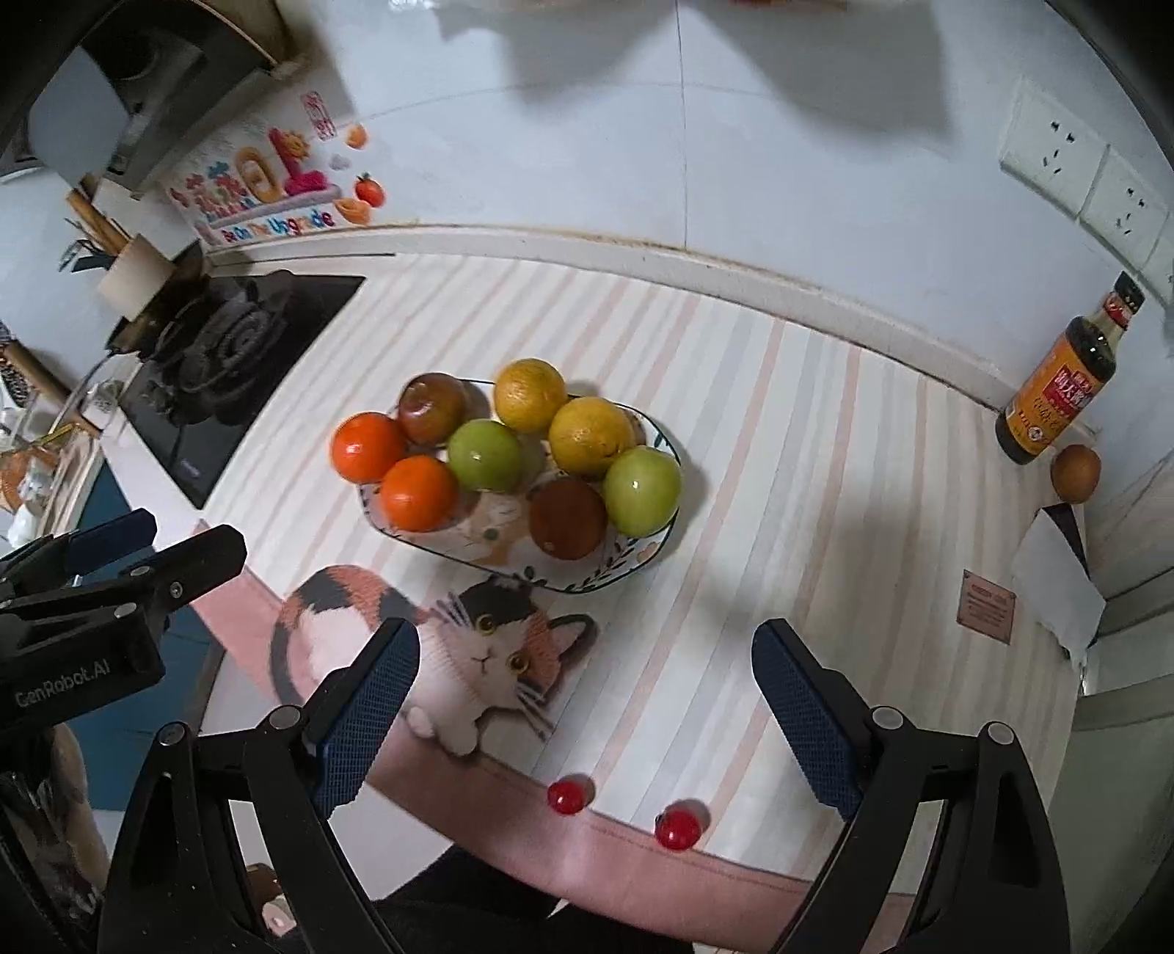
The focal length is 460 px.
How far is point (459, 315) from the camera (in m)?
0.48
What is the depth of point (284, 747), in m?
0.06
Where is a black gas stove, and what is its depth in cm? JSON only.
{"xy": [226, 352], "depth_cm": 52.7}
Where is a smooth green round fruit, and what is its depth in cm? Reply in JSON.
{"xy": [642, 485], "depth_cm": 28.8}
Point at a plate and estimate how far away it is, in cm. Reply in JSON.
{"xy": [491, 531], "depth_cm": 35.2}
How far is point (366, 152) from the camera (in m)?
0.41
